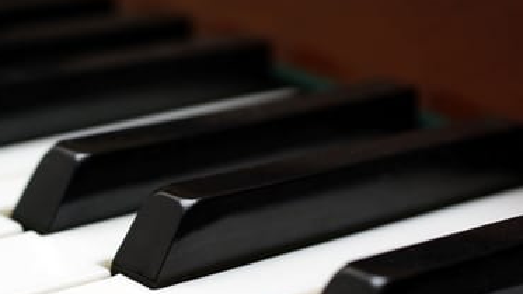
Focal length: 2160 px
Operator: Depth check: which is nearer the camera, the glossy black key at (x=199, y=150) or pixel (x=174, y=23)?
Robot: The glossy black key at (x=199, y=150) is closer.
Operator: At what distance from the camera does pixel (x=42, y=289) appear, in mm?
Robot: I'd estimate 303 mm.
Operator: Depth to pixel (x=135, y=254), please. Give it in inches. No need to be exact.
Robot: 12 in from the camera.
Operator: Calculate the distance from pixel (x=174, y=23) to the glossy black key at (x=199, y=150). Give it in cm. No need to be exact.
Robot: 8 cm
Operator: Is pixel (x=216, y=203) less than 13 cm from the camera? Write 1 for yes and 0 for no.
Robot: 0
